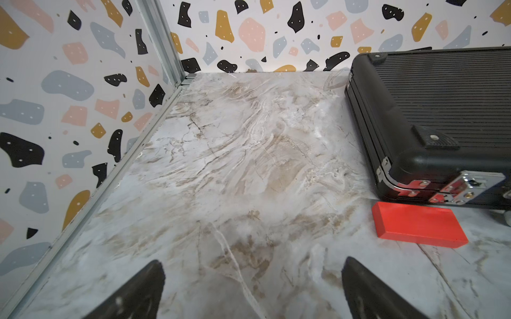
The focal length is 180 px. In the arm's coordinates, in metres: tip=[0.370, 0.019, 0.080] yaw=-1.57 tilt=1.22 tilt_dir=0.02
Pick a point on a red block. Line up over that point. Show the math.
Red block: pixel (417, 226)
Spot straight below the gripper: (259, 294)
Error right in the picture ≈ 0.139 m
Error up in the picture ≈ 0.041 m
Picture right, in the arm's axes = (cos(yaw), sin(yaw)) = (cos(-1.57), sin(-1.57)) = (0.001, -1.000)
Picture up, in the arm's axes = (-sin(yaw), cos(yaw)) = (1.000, 0.001)
Move = error right × picture right + error up × picture up = 0.139 × (0.001, -1.000) + 0.041 × (1.000, 0.001) = (0.041, -0.139) m
Goal = tip + move = (0.370, 0.019) + (0.041, -0.139) = (0.411, -0.120) m
Length of the move = √(0.041² + (-0.139)²) = 0.145 m
Lined up to begin with (within 0.02 m)? 0.145 ≥ 0.02, so no
